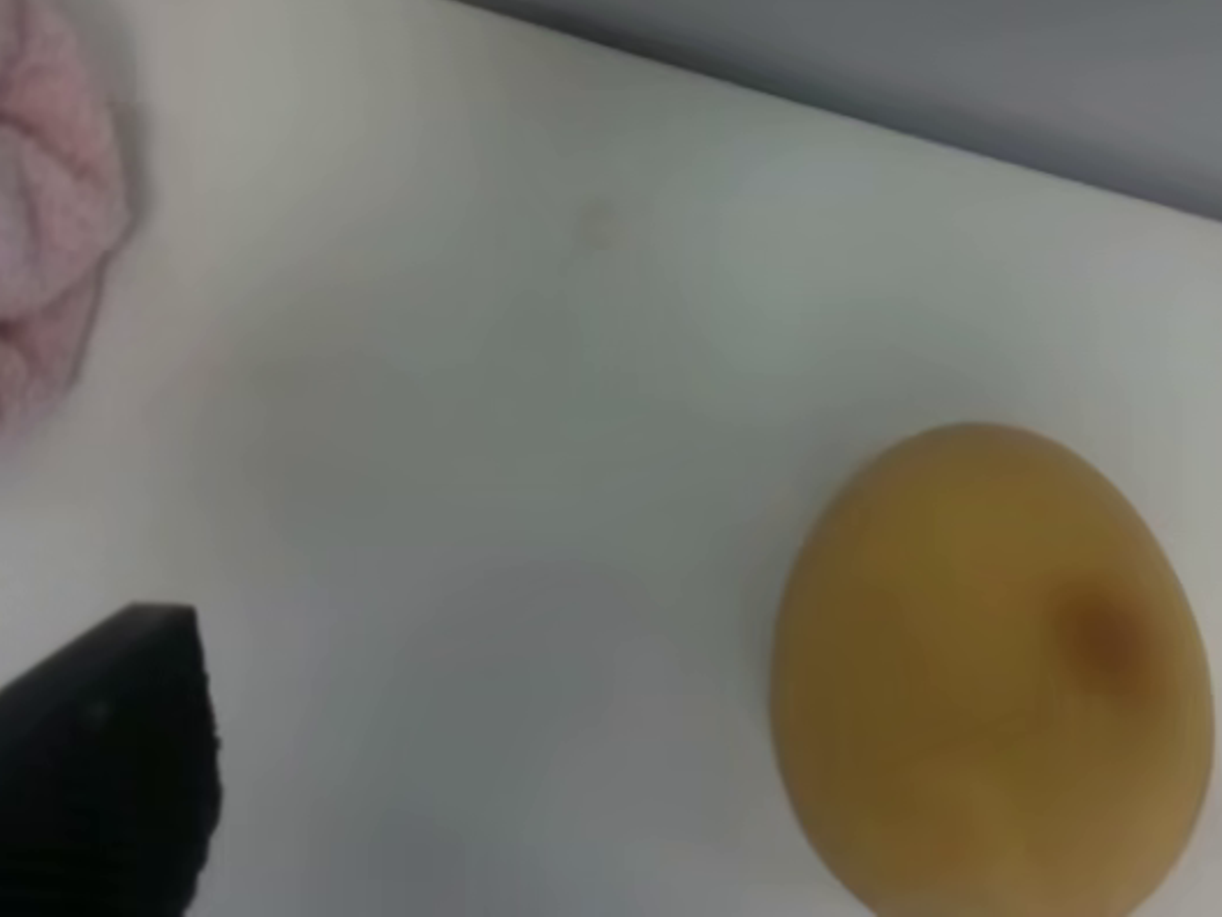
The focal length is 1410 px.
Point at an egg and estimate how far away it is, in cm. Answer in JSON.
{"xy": [994, 691], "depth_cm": 17.0}
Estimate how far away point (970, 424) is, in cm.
24.1
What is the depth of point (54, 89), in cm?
24.7
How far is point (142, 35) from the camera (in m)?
0.286
